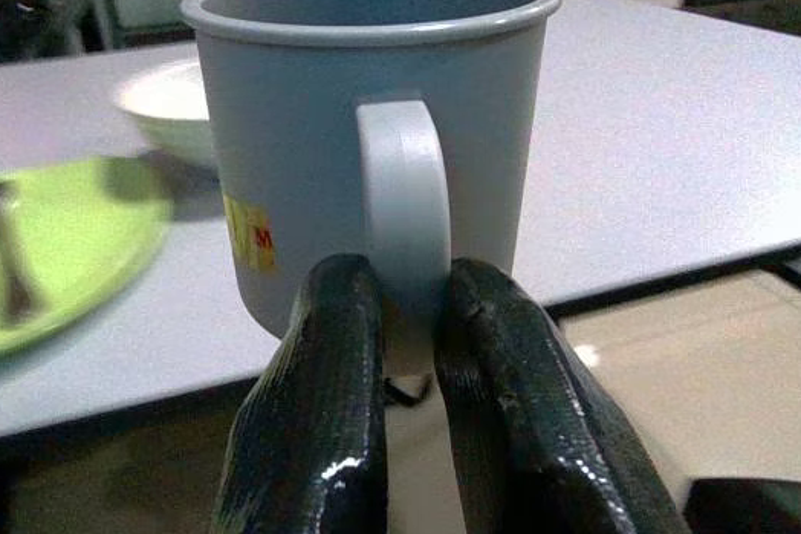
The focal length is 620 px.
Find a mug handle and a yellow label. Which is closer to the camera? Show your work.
Mug handle: at (404, 172), depth ≈ 9.2 cm
Yellow label: at (251, 236), depth ≈ 14.1 cm
Compare the depths: 9.2 < 14.1
Closer to the camera: mug handle
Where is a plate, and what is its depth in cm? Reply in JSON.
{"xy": [87, 218], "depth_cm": 37.0}
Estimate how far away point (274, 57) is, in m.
0.112
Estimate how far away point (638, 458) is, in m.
0.060
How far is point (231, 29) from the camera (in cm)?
11.5
